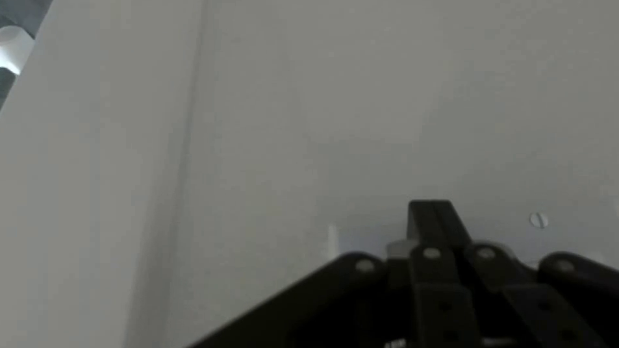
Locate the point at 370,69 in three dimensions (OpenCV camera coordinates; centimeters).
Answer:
(3.1, -5.3, 24.1)

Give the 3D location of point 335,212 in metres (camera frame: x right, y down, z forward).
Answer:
(0.011, 0.016, 0.193)

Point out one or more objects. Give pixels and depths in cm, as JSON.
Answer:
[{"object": "plate", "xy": [580, 229], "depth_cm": 17.8}]

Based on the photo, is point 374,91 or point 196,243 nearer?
point 196,243

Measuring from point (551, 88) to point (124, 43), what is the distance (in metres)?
0.22

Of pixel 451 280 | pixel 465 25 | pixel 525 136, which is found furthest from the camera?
pixel 465 25

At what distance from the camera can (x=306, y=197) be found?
198 millimetres

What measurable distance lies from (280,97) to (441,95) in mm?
78

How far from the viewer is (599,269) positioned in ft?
0.37

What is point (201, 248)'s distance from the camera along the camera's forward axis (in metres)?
0.19

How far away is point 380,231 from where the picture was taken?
0.19 m

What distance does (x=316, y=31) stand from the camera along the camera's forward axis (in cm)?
26.2

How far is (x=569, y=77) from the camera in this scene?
22.7 cm

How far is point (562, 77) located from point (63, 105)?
0.24 metres

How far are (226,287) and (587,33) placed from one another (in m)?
0.22

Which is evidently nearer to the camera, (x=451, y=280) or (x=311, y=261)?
(x=451, y=280)

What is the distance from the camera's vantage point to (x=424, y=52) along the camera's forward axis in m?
0.25

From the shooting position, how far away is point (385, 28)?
0.26 metres
